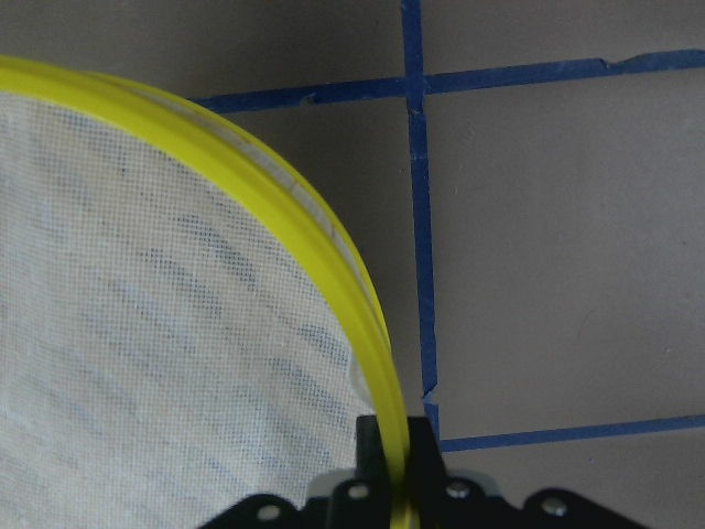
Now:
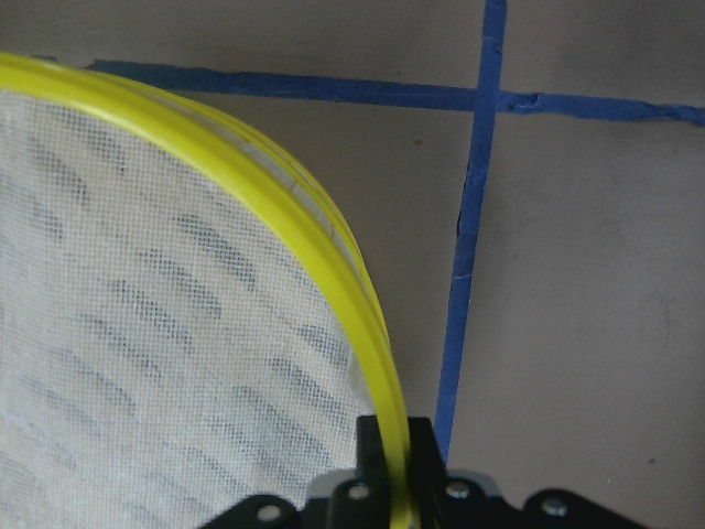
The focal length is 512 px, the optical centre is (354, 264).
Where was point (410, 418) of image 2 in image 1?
on the gripper
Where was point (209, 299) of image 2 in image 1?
moved
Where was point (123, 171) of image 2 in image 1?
moved
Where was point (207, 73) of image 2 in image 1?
out of view
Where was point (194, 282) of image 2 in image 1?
moved
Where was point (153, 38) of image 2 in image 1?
out of view
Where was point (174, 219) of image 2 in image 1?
moved
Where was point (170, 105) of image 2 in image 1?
moved
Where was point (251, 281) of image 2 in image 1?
moved
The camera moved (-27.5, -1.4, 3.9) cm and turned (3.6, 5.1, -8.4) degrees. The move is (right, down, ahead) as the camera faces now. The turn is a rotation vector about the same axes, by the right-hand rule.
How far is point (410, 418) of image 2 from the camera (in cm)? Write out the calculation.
Match in image 1: it moves with the camera, so can't triangulate
Depth by eye ≈ 15.8 cm
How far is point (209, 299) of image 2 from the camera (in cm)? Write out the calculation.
Match in image 1: it moved, so can't triangulate
Depth by eye ≈ 15.5 cm
